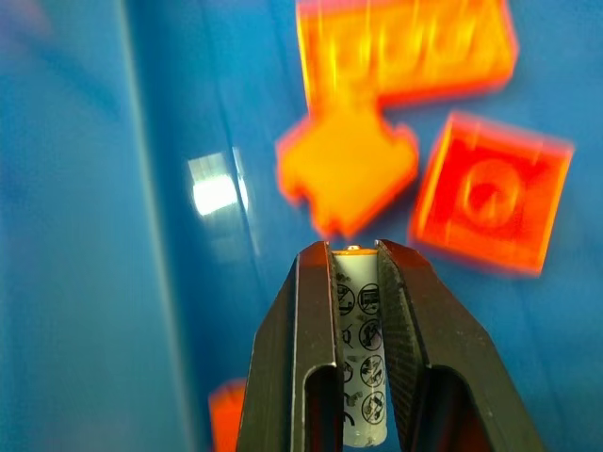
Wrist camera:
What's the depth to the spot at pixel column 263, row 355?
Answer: 0.064 meters
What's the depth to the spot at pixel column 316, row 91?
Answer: 0.123 meters
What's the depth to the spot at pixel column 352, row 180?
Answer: 0.109 meters
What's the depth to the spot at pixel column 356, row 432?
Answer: 0.088 meters
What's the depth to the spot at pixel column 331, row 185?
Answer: 0.110 meters
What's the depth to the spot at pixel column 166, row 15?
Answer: 0.148 meters
